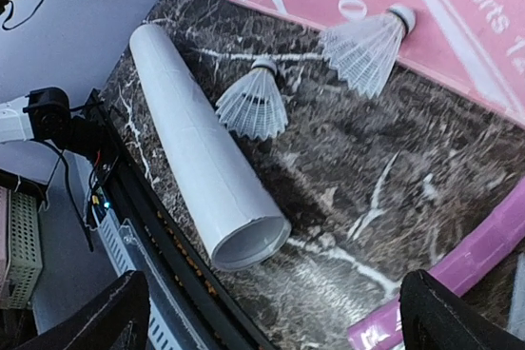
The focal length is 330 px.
If paper is unrolled rightward across the image from beyond both, which of the pink handle or the white tube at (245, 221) vanishes under it first?
Answer: the white tube
Which sideways direction, left or right, would not bring the gripper nearer to the pink handle as the camera sees it?
Answer: left
Which of the white tube or the pink handle has the larger y coordinate if y increases downward in the image?
Answer: the pink handle
